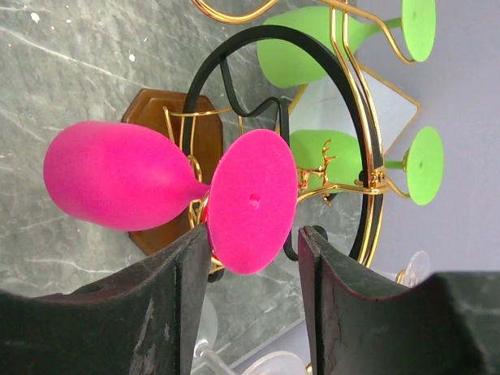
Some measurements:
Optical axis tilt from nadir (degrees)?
Around 39°
